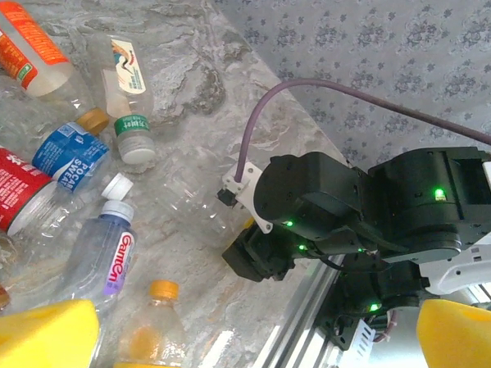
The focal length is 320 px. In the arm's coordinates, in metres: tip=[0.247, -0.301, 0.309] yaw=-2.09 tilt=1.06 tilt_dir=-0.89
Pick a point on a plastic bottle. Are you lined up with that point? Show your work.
Plastic bottle: pixel (152, 347)
Where the gripper would land if lowered vertically: (94, 355)
Offset right in the picture ≈ 0.041 m
Offset up in the picture ≈ 0.006 m
Picture right, in the arm's axes = (cos(yaw), sin(yaw)) = (cos(-2.09), sin(-2.09)) = (-0.496, -0.868)
Picture up, in the arm's axes = (-sin(yaw), cos(yaw)) = (0.868, -0.496)
Move = offset right × picture right + offset up × picture up = 0.041 × (-0.496, -0.868) + 0.006 × (0.868, -0.496) = (-0.015, -0.039) m
Goal = tip + move = (0.247, -0.301) + (-0.015, -0.039) = (0.232, -0.340) m
Length of the move = √((-0.015)² + (-0.039)²) = 0.042 m
Lined up (within 0.02 m)? 0.042 ≥ 0.02, so no
